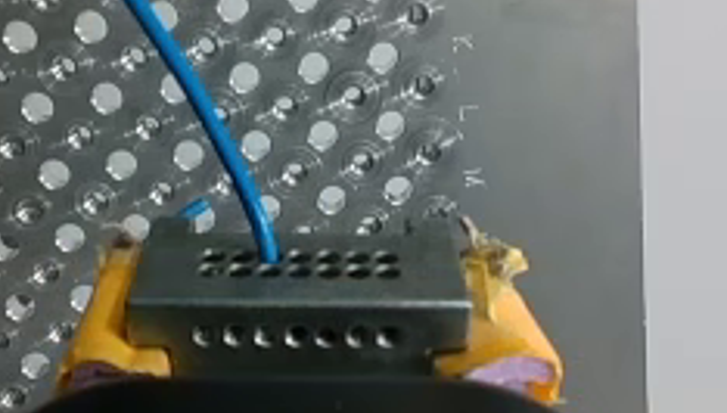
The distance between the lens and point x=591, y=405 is 14 inches.
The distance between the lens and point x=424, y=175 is 12 inches.
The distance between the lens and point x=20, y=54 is 11 inches.
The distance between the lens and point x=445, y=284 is 5 inches.
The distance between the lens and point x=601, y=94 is 12 inches.
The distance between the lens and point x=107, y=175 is 11 inches.
